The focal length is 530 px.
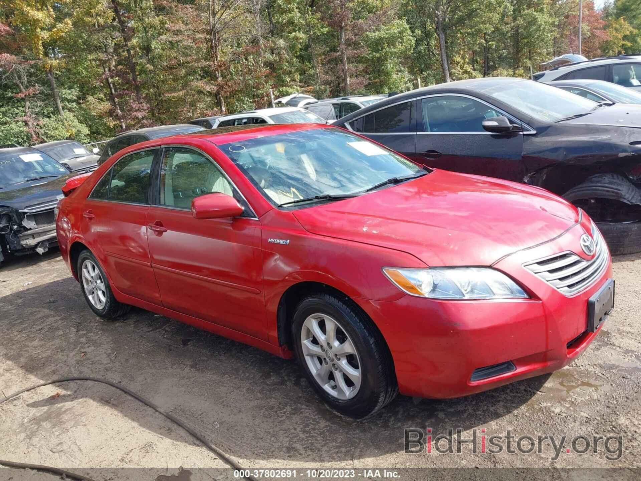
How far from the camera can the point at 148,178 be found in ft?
13.7

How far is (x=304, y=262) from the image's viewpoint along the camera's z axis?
291cm

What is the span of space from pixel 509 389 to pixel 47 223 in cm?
720

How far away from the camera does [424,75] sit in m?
41.3

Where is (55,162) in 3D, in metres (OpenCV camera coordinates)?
(-4.98, -1.46, 9.98)

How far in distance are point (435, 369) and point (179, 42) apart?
73.9ft

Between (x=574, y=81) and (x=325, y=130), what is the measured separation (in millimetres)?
7198

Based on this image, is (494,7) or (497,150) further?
(494,7)

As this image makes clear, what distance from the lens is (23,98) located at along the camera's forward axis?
25.6m

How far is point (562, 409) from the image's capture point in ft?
9.29

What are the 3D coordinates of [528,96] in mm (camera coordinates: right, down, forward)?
(2255, -1557, 5746)

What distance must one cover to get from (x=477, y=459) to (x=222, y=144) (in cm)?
255

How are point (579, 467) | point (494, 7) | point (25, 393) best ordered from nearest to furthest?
point (579, 467) → point (25, 393) → point (494, 7)

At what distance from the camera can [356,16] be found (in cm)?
3269

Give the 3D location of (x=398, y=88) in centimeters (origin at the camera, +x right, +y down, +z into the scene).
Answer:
(496, -972, 3391)

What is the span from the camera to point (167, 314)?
13.6 feet

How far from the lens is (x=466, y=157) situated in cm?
557

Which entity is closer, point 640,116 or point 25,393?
point 25,393

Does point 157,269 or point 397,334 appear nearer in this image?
point 397,334

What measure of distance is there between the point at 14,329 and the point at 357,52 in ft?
92.2

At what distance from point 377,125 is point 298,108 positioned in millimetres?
6143

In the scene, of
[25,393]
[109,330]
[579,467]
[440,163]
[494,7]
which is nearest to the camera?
[579,467]

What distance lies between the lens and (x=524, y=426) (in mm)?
2742
